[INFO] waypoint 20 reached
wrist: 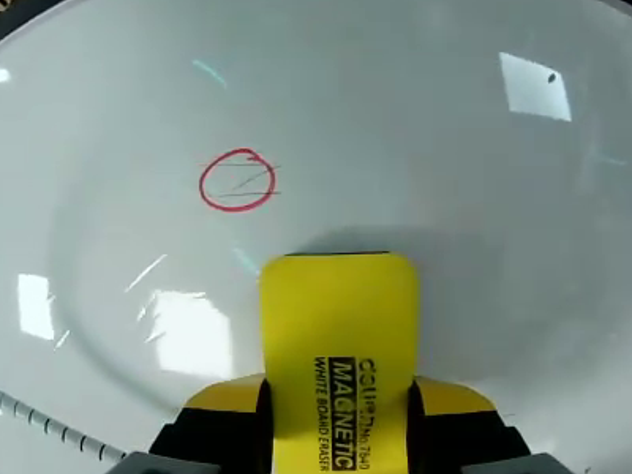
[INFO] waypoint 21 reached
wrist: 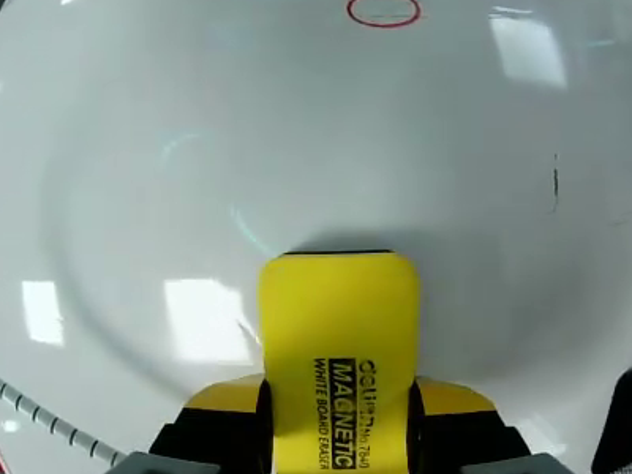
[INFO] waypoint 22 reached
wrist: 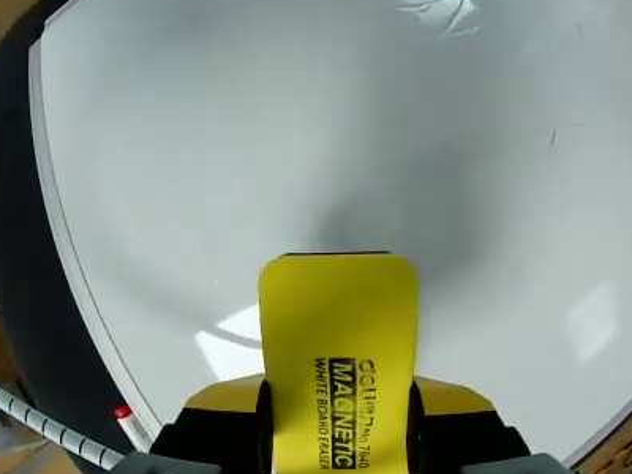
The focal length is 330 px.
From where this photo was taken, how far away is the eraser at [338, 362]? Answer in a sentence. The distance between the camera and the eraser at [338, 362] comes out to 95 mm.
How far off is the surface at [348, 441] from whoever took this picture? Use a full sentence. From the viewpoint of this photo, the surface at [348, 441] is 91 mm away.
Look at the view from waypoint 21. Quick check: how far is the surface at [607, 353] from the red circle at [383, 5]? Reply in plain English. Straight-line distance, the surface at [607, 353] to the red circle at [383, 5]: 200 mm.
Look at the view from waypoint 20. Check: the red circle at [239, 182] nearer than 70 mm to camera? No
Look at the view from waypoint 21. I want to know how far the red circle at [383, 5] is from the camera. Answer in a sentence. The distance between the camera and the red circle at [383, 5] comes out to 122 mm.
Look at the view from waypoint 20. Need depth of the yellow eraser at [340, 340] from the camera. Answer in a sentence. The distance between the camera and the yellow eraser at [340, 340] comes out to 94 mm.
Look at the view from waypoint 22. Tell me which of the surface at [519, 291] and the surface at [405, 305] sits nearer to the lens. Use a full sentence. Of the surface at [519, 291] and the surface at [405, 305], the shallower in depth is the surface at [405, 305].
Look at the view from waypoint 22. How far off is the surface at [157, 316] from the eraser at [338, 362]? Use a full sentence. A straight line from the eraser at [338, 362] to the surface at [157, 316] would be 139 mm long.
